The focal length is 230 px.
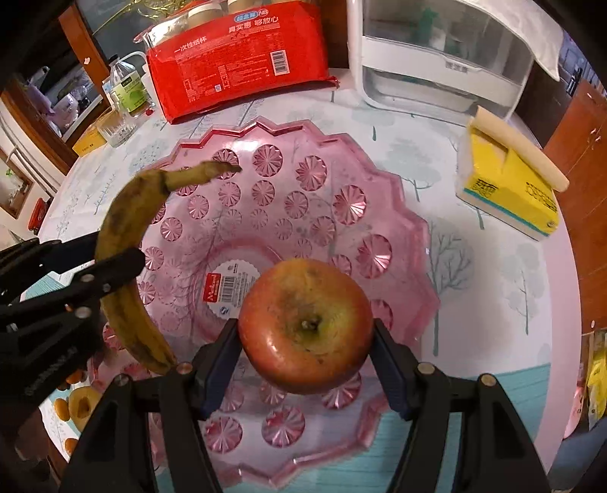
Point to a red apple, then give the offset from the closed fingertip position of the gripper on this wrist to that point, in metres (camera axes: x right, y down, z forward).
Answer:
(305, 322), offset (-0.001, -0.012, -0.040)

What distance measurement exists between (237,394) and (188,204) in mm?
173

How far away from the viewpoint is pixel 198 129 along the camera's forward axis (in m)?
0.295

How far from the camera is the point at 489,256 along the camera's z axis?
0.177m

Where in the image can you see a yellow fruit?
(79, 406)

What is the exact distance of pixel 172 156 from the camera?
181mm

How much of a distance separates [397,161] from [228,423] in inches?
11.31

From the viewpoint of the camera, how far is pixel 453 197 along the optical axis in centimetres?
20.4

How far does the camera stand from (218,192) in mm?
203

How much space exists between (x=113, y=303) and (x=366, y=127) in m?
0.315

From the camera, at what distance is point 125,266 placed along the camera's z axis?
10.5cm

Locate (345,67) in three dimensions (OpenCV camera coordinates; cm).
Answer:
(8.0, -38.0, 33.2)

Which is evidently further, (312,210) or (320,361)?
(312,210)

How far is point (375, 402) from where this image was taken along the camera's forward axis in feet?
0.316

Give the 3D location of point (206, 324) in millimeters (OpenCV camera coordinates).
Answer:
(-84, 55, 182)

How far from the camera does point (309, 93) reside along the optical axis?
0.980 feet

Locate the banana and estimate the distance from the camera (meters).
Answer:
[125, 243], 0.111 meters

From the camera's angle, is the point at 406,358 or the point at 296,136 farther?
the point at 296,136

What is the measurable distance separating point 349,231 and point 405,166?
0.130 metres

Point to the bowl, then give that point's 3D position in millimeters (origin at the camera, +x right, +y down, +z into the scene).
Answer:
(398, 212), at (59, -30, 134)

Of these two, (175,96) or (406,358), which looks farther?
(175,96)
